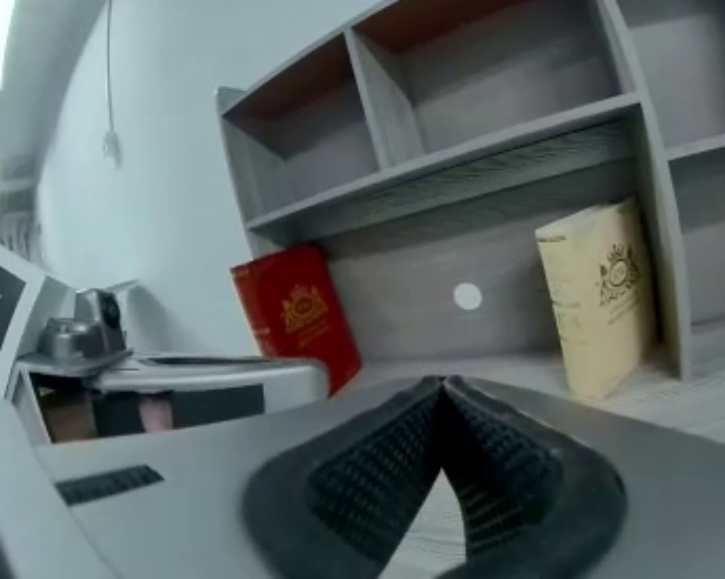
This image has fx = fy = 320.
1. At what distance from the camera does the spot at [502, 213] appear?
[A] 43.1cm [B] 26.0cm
A
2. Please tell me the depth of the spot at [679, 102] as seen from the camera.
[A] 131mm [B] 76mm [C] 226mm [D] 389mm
C
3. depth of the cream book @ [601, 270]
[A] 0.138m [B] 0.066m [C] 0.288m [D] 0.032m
C
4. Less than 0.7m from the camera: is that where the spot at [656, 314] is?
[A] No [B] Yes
B
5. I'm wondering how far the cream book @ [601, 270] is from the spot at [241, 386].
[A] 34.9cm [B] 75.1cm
A
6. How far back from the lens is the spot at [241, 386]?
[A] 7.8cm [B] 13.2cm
B
